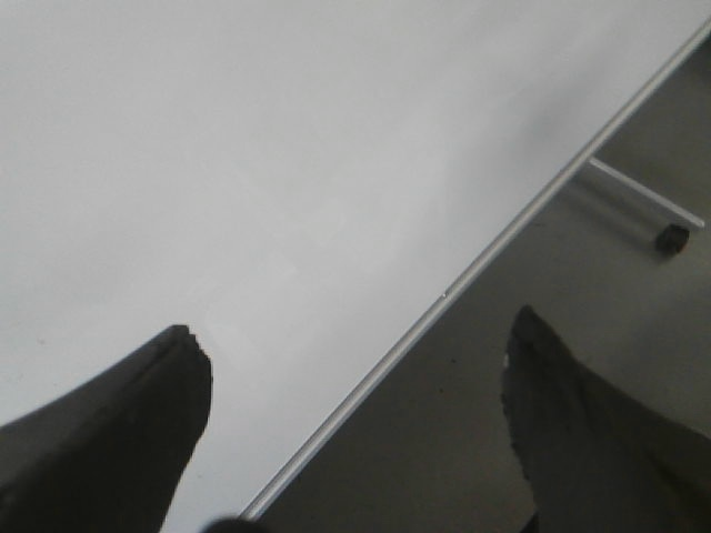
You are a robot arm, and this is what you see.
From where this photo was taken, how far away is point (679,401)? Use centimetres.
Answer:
108.2 cm.
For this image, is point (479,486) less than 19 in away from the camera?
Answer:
Nope.
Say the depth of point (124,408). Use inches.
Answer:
3.3 in.
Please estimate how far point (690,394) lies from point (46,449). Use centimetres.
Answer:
126.2 cm.
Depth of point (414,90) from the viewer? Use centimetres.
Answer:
41.5 cm.
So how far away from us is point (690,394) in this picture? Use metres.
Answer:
1.085 m.
